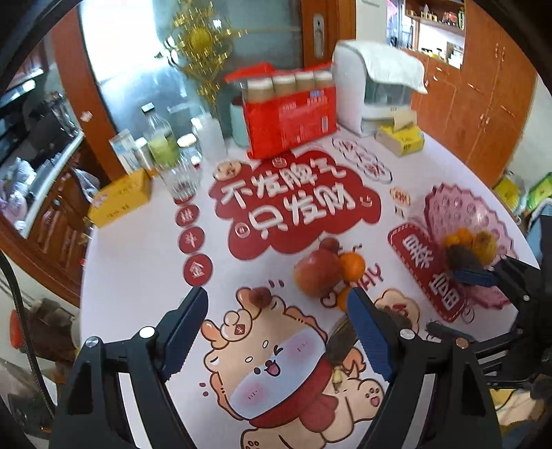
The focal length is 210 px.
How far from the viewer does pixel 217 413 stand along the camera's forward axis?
202 millimetres

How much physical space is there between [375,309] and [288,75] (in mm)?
505

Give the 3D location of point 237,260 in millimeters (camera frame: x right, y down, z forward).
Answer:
(-61, 43, 342)

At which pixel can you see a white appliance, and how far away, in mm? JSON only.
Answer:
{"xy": [375, 86], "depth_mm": 422}

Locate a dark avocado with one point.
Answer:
[461, 257]

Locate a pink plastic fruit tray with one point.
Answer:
(459, 210)

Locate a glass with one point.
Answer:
[183, 183]

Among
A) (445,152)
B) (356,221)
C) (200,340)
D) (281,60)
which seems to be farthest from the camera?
(445,152)

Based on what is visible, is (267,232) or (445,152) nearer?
(267,232)

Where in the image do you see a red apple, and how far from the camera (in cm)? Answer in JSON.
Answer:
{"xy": [315, 272], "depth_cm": 25.9}

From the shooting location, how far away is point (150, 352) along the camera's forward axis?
0.062m

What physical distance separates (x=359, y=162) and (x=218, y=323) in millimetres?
466

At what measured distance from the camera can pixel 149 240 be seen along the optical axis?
0.382 meters

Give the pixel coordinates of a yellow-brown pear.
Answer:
[484, 243]

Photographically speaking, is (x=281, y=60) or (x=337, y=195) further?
(x=281, y=60)

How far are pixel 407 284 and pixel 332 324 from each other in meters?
0.146

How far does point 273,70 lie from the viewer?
38.4cm

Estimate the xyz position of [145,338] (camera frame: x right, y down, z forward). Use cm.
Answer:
(-5.3, 4.2, 6.7)

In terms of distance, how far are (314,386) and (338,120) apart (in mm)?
684

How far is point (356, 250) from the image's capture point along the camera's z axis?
0.336m

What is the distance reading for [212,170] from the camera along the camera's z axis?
49.6cm

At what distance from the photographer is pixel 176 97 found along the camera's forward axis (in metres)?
0.455

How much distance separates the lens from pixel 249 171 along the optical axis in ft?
1.567
